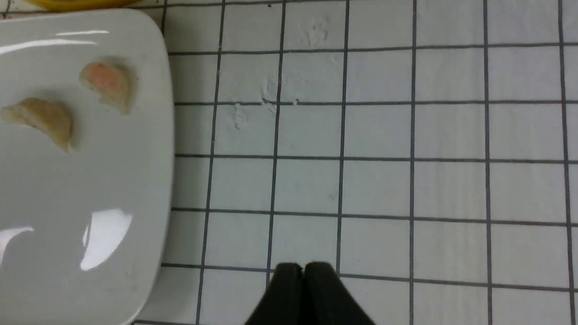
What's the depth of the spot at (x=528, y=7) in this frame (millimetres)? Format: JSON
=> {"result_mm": 321}
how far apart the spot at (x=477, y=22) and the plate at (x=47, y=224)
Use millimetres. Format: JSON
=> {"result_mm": 335}
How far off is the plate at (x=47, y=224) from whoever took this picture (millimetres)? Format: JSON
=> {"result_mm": 343}
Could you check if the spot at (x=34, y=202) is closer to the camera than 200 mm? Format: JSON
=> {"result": false}
